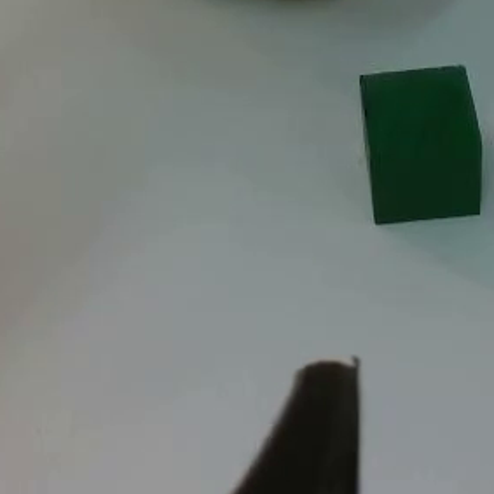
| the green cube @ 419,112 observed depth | 0.463 metres |
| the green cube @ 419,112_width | 0.049 metres |
